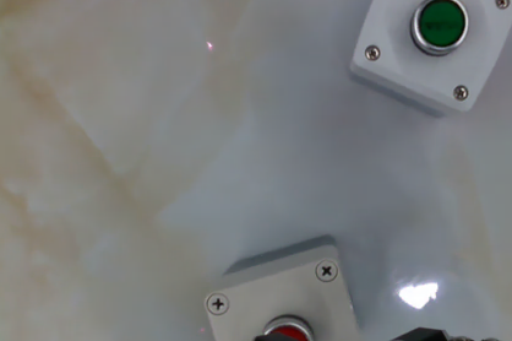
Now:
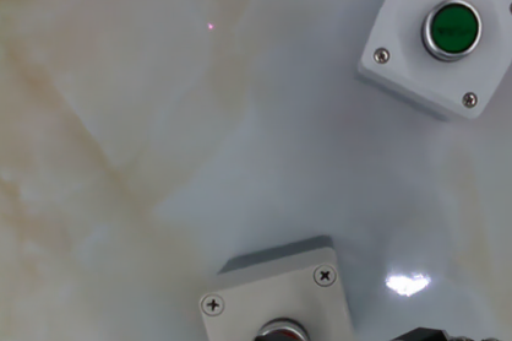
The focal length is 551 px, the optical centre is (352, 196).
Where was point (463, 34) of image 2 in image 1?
[451, 28]
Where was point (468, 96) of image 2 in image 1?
[459, 89]
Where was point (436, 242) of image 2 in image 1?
[437, 237]
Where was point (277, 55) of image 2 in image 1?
[272, 60]
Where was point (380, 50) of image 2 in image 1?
[371, 48]
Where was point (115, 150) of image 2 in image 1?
[118, 158]
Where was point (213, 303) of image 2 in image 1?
[218, 302]
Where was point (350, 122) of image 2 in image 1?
[347, 122]
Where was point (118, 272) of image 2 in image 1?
[124, 279]
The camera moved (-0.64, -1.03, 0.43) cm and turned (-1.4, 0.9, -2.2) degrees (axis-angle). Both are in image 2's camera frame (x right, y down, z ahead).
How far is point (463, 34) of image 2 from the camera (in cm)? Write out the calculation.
Same point in image 1: (451, 28)
Lens distortion: small
Corrected for the turn = (451, 28) rotated by (1.4, -0.9, 2.2) degrees = (449, 17)
Shift in y = 17 - 34 = -17 px
Pixels from centre = 17 - 196 = -179 px
Depth = (focal length · move down - pixels from centre · move ahead) / shift = (551 · (-1.03) - (-179) · 0.43) / (-17) = (-567.53 - (-76.97)) / (-17) = -490.56 / (-17) = 28.9 cm
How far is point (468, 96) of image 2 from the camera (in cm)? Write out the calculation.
Same point in image 1: (459, 89)
Lens distortion: small
Corrected for the turn = (459, 89) rotated by (1.4, -0.9, 2.2) degrees = (455, 79)
Shift in y = 79 - 96 = -17 px
Pixels from centre = 79 - 196 = -117 px
Depth = (focal length · move down - pixels from centre · move ahead) / shift = (551 · (-1.03) - (-117) · 0.43) / (-17) = (-567.53 - (-50.31)) / (-17) = -517.22 / (-17) = 30.4 cm
